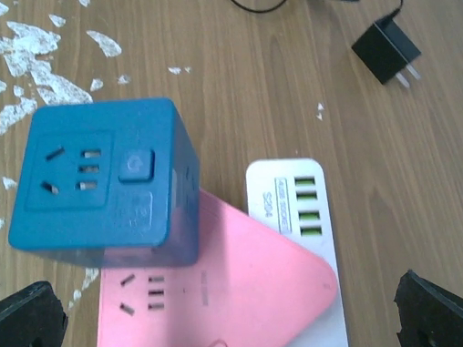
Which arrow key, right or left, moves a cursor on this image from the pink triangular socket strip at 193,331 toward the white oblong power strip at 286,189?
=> Right.
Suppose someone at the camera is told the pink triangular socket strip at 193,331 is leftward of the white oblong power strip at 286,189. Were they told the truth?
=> Yes.
